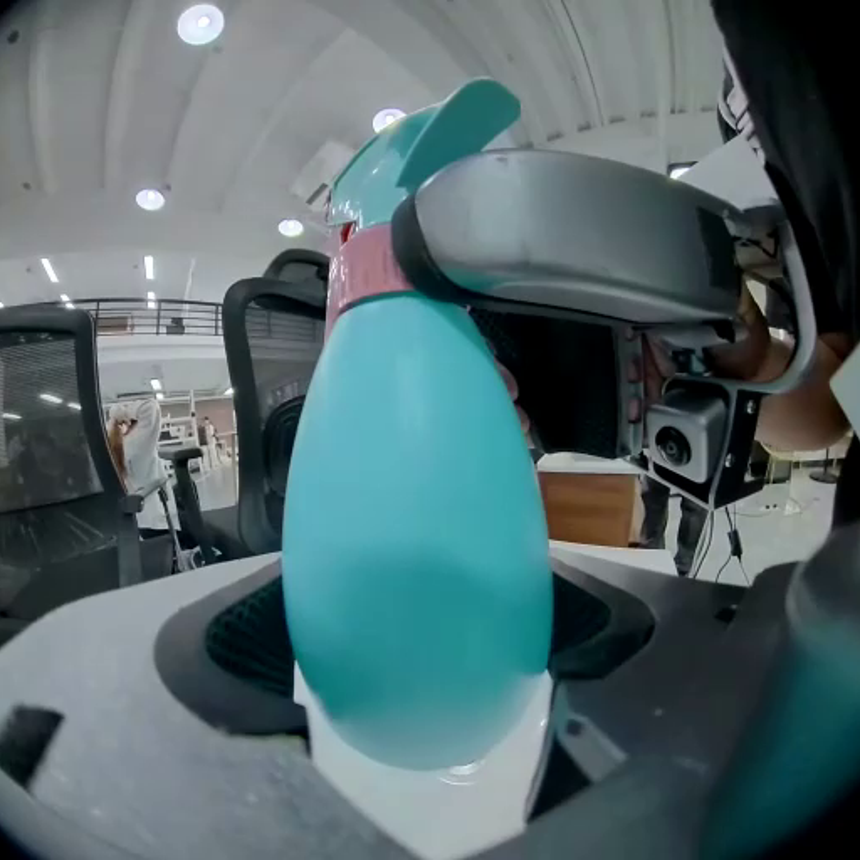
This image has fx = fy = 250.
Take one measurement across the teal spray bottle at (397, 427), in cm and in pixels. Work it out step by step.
Actual span ≈ 6.9 cm
Edges: (298, 434), (518, 419)
Apparent span = √((518 - 298)² + (434 - 419)²) = 221 px
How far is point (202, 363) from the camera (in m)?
3.99
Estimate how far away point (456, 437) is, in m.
0.07
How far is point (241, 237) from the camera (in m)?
3.70
